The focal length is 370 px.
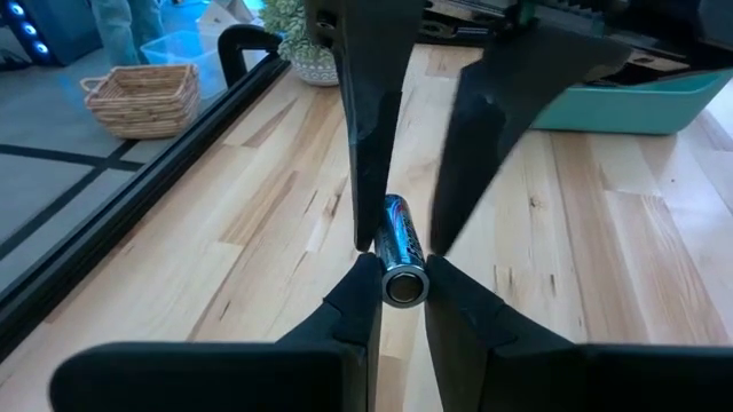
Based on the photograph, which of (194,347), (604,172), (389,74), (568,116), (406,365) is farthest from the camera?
(568,116)

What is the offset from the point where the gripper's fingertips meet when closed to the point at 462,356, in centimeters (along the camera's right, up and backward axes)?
(0.7, -0.9, 4.0)

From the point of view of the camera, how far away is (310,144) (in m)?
0.360

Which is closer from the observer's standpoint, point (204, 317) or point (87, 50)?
point (204, 317)

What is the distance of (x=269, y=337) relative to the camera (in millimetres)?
217

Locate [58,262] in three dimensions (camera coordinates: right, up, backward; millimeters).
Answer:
(-201, -34, -236)

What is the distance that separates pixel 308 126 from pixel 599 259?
0.934ft

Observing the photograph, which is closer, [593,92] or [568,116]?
[593,92]

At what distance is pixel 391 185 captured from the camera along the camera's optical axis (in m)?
0.313

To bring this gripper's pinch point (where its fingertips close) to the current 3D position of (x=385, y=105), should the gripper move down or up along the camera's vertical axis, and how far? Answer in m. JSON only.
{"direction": "up", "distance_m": 0.049}

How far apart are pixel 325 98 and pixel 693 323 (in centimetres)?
37.6

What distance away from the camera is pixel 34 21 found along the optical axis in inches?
92.74

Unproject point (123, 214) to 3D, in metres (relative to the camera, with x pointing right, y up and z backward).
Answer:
(-0.186, -0.004, -0.277)

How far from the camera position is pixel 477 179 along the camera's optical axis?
0.384 ft

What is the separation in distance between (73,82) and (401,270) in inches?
122.78

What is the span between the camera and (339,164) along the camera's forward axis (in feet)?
1.103

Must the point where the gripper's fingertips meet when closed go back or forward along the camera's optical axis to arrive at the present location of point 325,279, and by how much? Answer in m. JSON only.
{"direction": "forward", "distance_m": 0.137}

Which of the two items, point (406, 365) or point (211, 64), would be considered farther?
point (211, 64)

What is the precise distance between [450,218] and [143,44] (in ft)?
8.829

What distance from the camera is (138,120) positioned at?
1806 millimetres

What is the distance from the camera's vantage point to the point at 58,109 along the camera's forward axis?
214.1 cm

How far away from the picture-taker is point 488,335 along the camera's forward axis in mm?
62

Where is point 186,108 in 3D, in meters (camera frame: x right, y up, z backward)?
(-0.911, 0.502, -1.824)

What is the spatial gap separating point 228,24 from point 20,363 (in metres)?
2.502

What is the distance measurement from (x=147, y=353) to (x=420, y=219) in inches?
10.09

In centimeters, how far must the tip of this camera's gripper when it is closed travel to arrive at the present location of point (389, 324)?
12.2

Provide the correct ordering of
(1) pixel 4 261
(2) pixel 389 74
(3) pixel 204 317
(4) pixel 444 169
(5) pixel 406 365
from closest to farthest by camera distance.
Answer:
1. (2) pixel 389 74
2. (4) pixel 444 169
3. (5) pixel 406 365
4. (3) pixel 204 317
5. (1) pixel 4 261
